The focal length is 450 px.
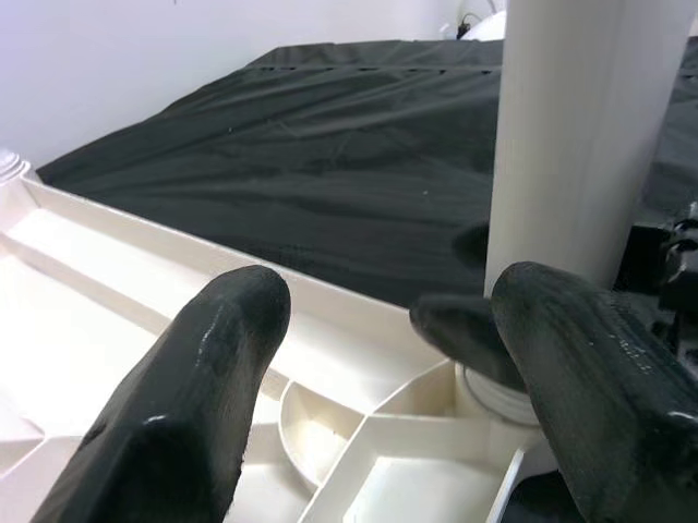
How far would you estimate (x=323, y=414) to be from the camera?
181 millimetres

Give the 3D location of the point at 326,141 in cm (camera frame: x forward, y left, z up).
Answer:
(40.0, 2.4, 10.7)

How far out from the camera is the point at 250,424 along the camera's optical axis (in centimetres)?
7.8

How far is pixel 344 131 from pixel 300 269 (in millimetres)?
200

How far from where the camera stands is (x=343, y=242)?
0.271 m

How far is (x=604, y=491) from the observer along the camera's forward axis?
6.4cm

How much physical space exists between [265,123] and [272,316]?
40.2cm

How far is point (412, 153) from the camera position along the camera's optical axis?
1.178 ft

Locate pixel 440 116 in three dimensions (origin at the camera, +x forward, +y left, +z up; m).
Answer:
(0.411, -0.080, 0.134)

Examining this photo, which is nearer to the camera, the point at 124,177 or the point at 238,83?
the point at 124,177

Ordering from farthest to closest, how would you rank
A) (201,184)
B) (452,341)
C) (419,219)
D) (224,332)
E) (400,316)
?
1. (201,184)
2. (419,219)
3. (400,316)
4. (452,341)
5. (224,332)

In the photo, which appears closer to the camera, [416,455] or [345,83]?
[416,455]

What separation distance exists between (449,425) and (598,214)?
8.4 centimetres

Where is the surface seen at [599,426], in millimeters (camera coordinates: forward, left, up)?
(63, -35, -24)

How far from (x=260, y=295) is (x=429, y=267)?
16.6 centimetres

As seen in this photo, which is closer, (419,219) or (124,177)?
(419,219)

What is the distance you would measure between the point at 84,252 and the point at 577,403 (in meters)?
0.313

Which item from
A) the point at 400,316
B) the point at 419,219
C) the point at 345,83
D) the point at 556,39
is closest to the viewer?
the point at 556,39

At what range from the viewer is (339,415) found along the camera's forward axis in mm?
175

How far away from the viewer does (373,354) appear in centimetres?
19.6

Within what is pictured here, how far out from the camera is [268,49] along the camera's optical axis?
2.320 ft

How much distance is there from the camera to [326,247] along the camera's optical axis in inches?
10.54
